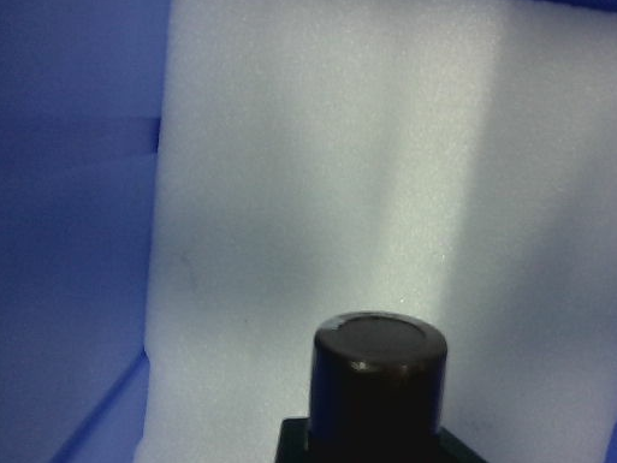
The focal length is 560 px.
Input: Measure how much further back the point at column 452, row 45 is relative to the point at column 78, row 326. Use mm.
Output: Close to 32 mm.
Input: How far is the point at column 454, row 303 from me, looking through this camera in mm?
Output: Somewhere near 204 mm.
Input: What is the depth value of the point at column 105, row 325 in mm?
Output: Roughly 172 mm from the viewpoint.
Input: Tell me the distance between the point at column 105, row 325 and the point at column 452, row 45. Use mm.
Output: They're about 144 mm apart.
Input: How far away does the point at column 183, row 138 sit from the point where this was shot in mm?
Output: Its depth is about 195 mm.
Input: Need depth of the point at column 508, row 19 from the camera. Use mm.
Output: The depth is 184 mm.
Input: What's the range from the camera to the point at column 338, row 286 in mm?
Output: The camera is 205 mm from the point at column 338, row 286.
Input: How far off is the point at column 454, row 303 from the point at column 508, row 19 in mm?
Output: My estimate is 100 mm.
